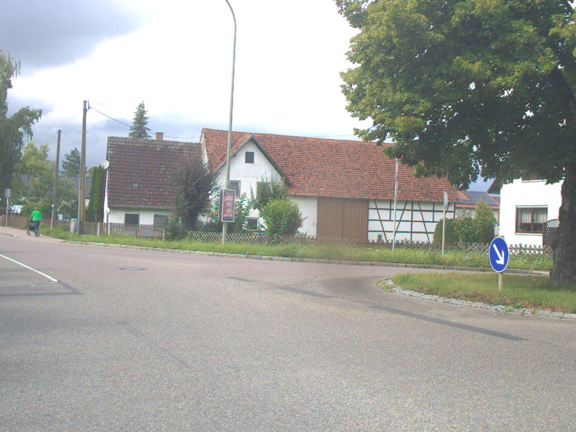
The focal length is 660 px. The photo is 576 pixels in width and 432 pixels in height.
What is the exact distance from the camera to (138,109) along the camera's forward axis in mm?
68311

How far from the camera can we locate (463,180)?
56.0 ft

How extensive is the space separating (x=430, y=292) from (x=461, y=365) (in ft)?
18.9

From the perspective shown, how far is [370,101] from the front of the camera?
12583mm

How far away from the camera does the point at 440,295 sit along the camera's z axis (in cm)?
1222

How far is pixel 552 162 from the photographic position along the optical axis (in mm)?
13038

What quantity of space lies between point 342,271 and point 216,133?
3605 centimetres

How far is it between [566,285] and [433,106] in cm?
447

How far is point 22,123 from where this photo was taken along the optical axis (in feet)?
253

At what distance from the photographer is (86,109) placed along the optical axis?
4148 centimetres

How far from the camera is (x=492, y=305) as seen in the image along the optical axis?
11.1 metres

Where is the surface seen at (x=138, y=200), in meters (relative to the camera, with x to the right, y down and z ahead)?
(-10.78, -1.07, 47.31)

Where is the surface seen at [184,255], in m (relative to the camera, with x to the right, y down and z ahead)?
(-3.80, 1.38, 24.11)

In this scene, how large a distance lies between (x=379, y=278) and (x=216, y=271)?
425cm

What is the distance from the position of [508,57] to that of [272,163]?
3827 centimetres

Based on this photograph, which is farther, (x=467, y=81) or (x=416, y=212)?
(x=416, y=212)

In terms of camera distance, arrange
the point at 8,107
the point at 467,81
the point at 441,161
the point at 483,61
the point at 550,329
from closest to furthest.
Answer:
the point at 550,329, the point at 483,61, the point at 467,81, the point at 441,161, the point at 8,107

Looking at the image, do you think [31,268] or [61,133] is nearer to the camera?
[31,268]

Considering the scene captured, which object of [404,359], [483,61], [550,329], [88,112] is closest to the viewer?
[404,359]

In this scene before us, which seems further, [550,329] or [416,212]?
[416,212]

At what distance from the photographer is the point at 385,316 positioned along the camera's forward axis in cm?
1003

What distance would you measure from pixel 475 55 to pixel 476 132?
2.89m

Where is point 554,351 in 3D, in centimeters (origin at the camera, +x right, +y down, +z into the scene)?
(303, 147, 765)
